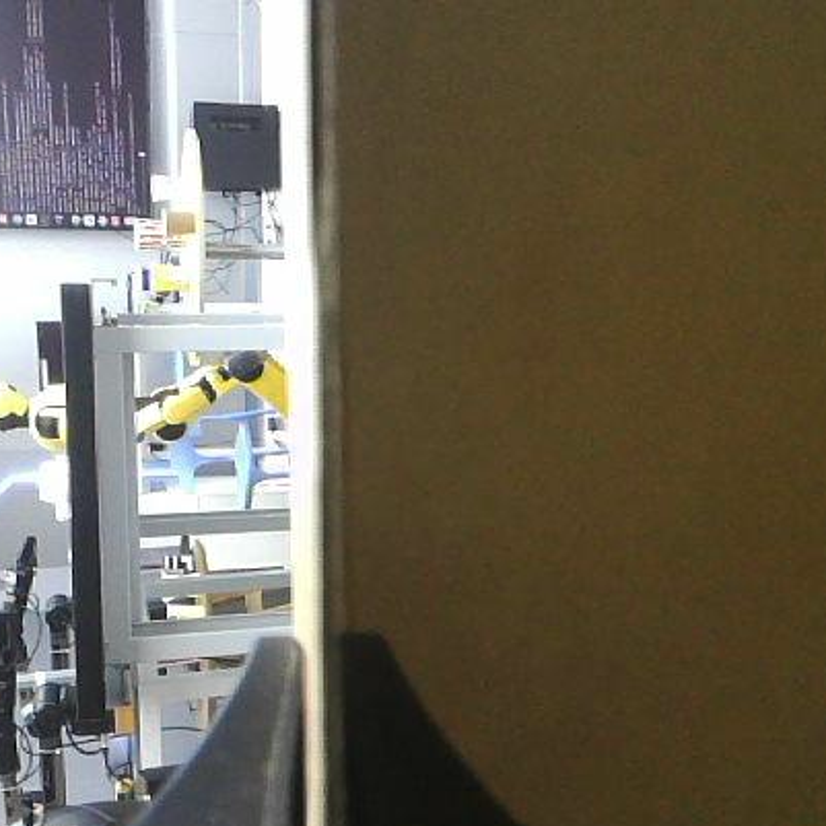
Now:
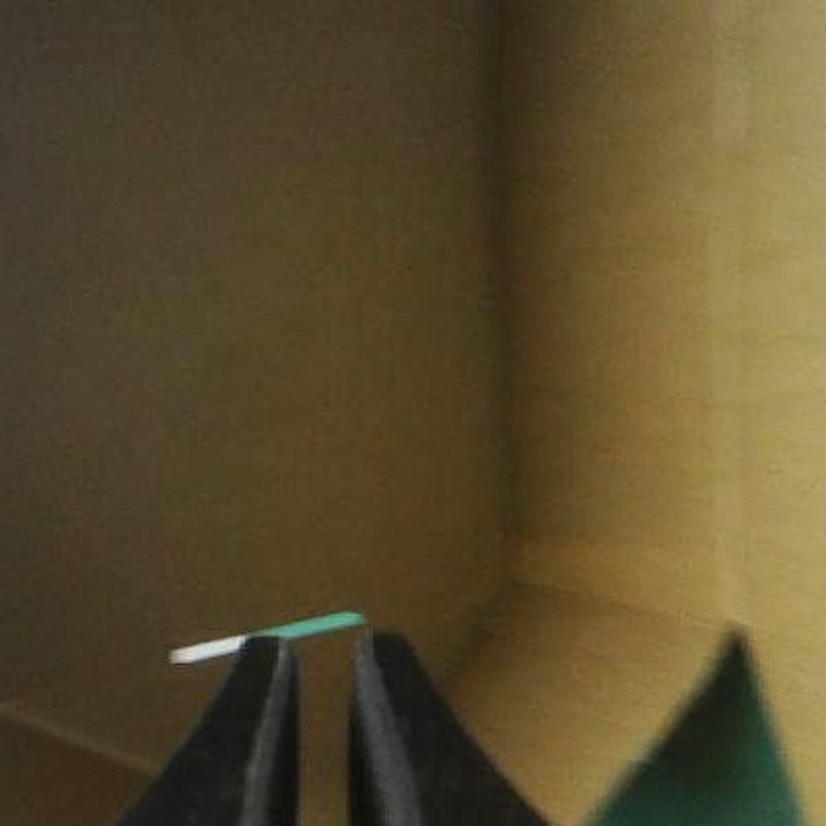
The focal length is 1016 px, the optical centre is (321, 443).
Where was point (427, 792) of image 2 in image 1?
on the gripper
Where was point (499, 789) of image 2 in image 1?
on the gripper
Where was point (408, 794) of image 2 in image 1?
on the gripper
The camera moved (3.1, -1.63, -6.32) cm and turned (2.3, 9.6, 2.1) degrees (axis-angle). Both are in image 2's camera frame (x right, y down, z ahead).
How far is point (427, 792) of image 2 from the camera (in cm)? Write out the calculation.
Same point in image 1: it moves with the camera, so can't triangulate
Depth by eye ≈ 8.3 cm
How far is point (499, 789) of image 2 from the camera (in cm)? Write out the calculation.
Same point in image 1: it moves with the camera, so can't triangulate
Depth by eye ≈ 8.4 cm
